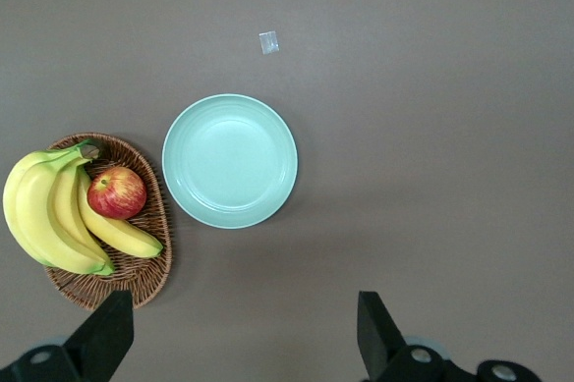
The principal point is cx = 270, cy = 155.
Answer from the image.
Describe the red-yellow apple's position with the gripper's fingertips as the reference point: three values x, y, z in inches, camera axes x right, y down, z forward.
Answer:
-7.8, -0.4, 13.9
